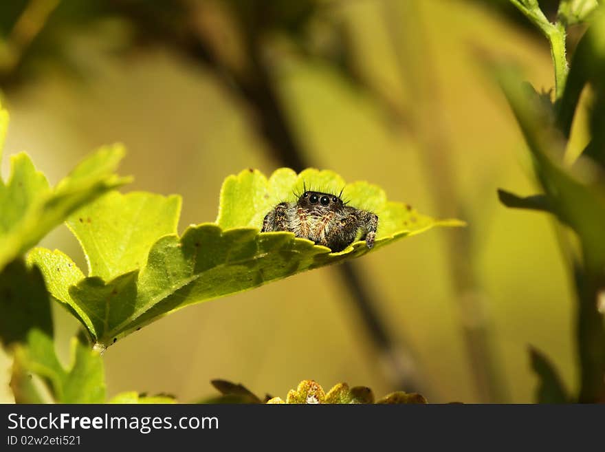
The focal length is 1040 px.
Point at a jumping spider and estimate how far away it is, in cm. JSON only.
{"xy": [323, 220], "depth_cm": 9.1}
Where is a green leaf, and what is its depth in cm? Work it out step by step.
Location: (201, 248)
Endpoints: (47, 282), (463, 223)
Apparent size = √((463 - 47)² + (282 - 223)²) = 420 px
Physical size ≈ 3.2 cm
Depth = focal length × physical size / apparent size = 1040 × 3.2 / 420 = 7.9 cm
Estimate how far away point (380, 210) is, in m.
0.089
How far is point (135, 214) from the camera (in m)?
0.086
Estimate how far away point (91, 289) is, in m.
0.078
